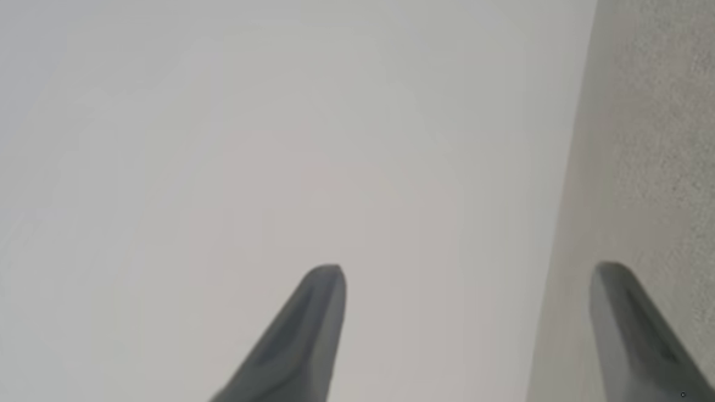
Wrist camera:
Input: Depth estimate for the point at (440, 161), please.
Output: 653 millimetres
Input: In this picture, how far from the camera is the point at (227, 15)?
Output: 597 millimetres
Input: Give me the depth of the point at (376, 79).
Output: 615 millimetres
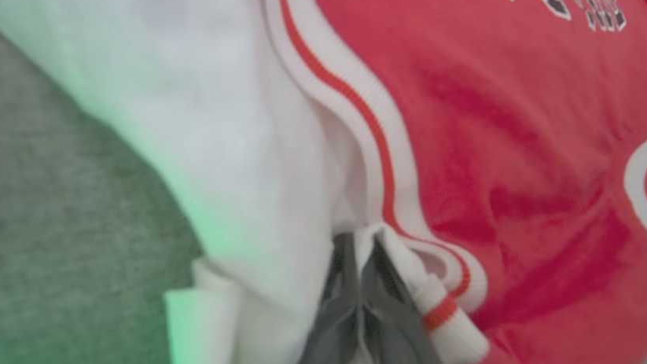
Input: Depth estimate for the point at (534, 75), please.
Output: 150 millimetres
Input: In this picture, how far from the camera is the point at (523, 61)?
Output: 148 millimetres
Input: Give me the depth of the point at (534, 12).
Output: 161 millimetres
